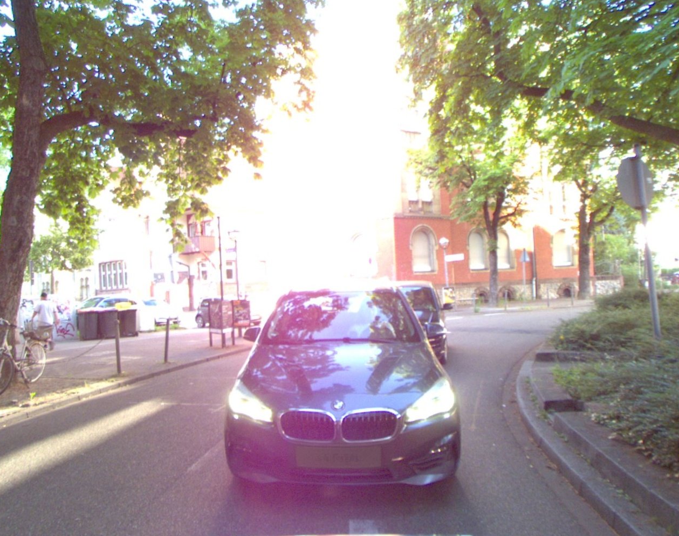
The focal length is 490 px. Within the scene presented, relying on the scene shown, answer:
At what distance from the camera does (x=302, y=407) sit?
3.49 meters

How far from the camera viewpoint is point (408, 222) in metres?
27.7

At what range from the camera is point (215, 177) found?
11157 millimetres

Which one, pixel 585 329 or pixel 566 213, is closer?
pixel 585 329

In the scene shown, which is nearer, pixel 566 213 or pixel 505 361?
pixel 505 361

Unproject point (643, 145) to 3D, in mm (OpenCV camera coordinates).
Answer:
(7232, -2903, 12571)

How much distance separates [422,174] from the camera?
25156mm

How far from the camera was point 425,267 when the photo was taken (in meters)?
28.6

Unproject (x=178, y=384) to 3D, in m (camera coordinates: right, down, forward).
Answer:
(-2.96, 2.14, 8.71)

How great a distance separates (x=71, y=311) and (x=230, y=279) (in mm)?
24942

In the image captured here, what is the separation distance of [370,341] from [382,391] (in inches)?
67.4

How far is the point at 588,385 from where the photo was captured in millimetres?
5611

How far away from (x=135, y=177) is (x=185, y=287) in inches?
1254

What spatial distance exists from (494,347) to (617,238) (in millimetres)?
37968

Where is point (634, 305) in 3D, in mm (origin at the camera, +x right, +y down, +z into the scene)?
(7446, 989, 13083)

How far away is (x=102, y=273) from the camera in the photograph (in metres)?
45.5

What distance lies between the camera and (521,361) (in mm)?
10126

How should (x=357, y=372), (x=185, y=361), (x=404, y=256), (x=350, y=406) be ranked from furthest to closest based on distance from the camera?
(x=404, y=256), (x=185, y=361), (x=357, y=372), (x=350, y=406)

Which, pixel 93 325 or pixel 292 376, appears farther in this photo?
pixel 93 325

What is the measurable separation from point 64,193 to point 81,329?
660 centimetres

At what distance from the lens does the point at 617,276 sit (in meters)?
33.8

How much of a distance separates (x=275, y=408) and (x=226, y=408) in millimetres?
449

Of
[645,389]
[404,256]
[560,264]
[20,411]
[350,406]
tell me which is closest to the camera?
[350,406]
